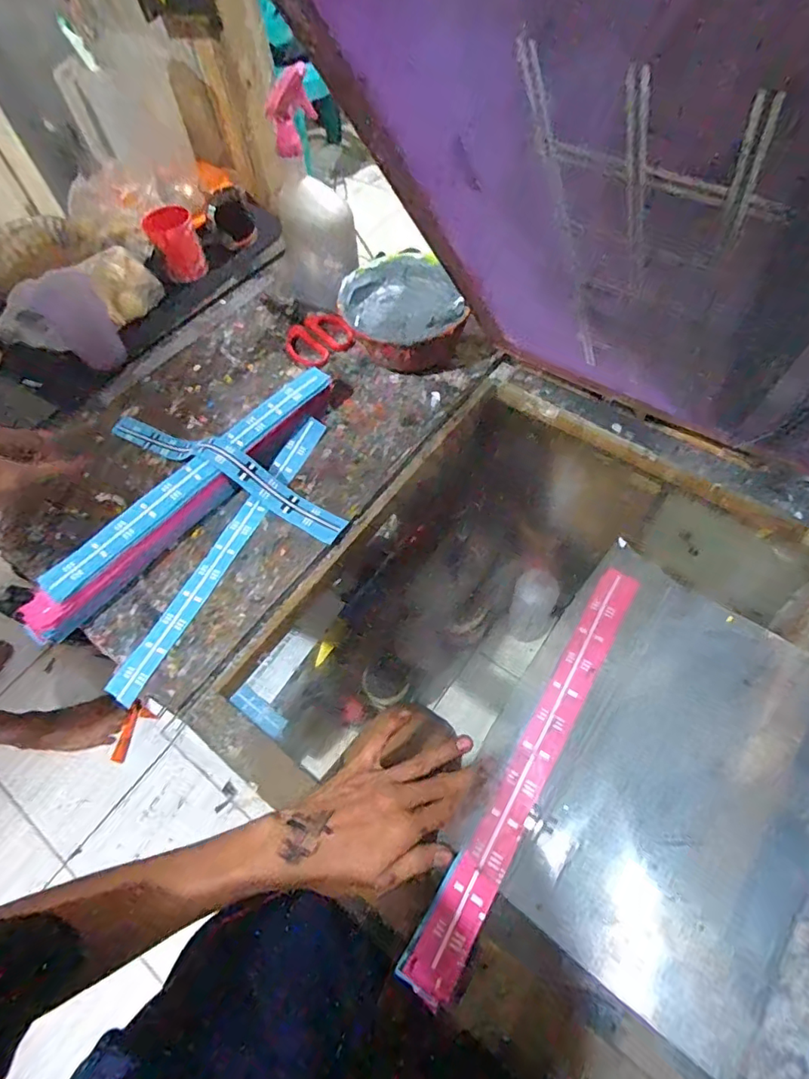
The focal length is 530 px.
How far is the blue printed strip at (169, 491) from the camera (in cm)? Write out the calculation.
Opposite edges: (38, 578), (302, 423)
Actual size ≈ 35.1 cm
Size in the image = √((302 - 38)² + (578 - 423)²) = 306 px
Distance from the camera = focal length × actual size / size in the image = 530 × 35.1 / 306 = 60.8 cm
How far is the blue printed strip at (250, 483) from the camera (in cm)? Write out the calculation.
Opposite edges: (120, 420), (340, 534)
Actual size ≈ 29.9 cm
Size in the image = √((340 - 120)² + (534 - 420)²) = 248 px
Distance from the camera = focal length × actual size / size in the image = 530 × 29.9 / 248 = 63.9 cm
